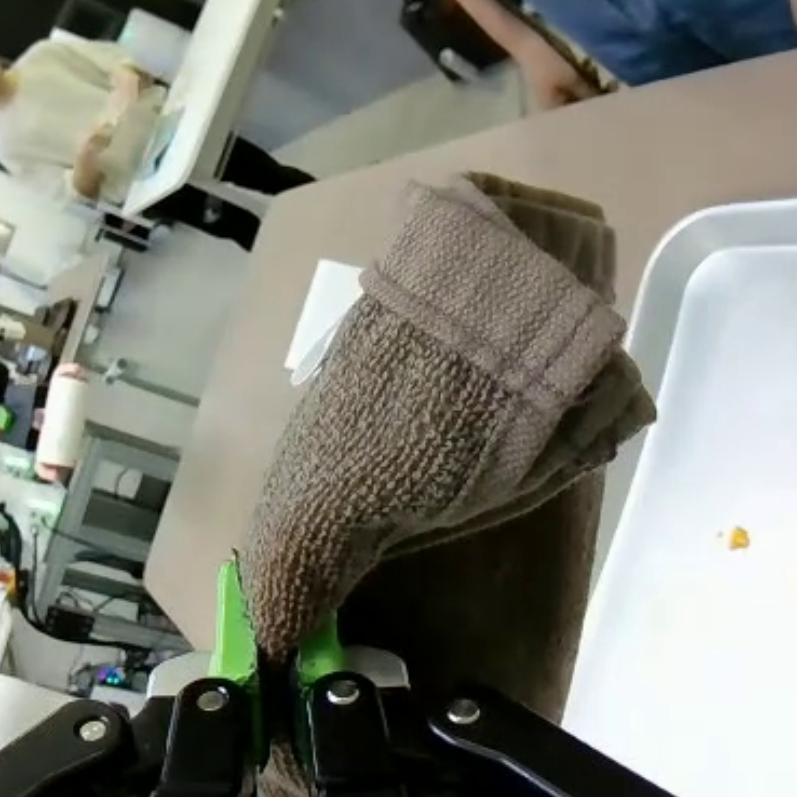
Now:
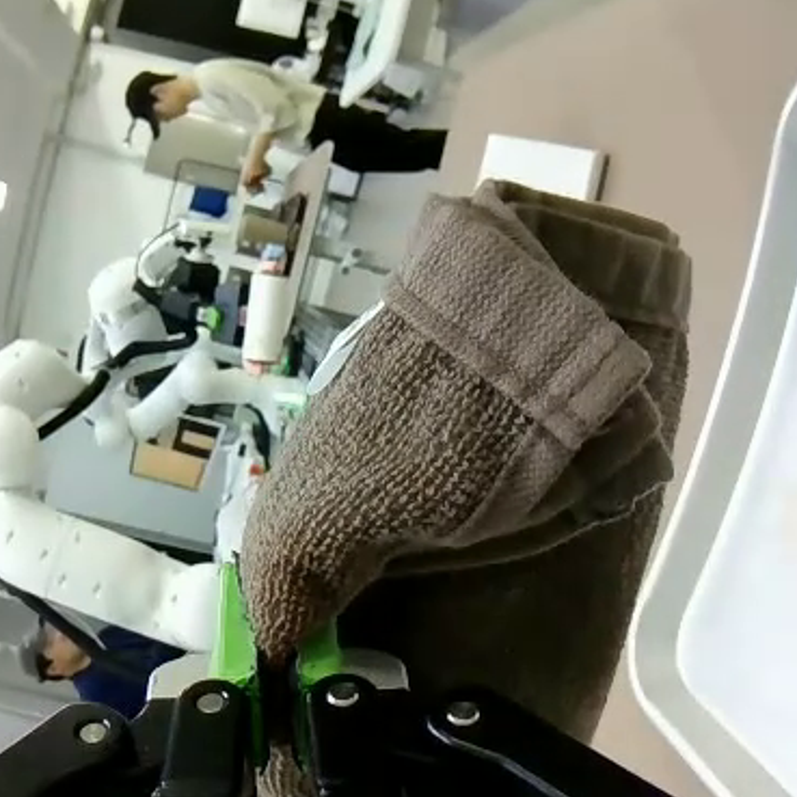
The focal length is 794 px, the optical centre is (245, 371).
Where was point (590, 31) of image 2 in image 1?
[427, 168]
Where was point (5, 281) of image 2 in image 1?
out of view
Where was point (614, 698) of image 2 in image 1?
out of view
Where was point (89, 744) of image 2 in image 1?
on the gripper
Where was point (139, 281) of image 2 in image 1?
out of view
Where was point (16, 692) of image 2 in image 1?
out of view
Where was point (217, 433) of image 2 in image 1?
out of view
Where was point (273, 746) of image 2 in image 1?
on the gripper
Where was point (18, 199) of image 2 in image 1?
out of view
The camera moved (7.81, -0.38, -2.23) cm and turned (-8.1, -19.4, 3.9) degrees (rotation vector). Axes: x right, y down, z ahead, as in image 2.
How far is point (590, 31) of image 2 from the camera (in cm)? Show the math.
Match in image 1: (427, 168)
Lens distortion: too large to triangulate
Depth ≈ 65.3 cm
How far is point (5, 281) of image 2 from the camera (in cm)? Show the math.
Match in image 1: out of view, so can't triangulate
Depth ≈ 514.7 cm
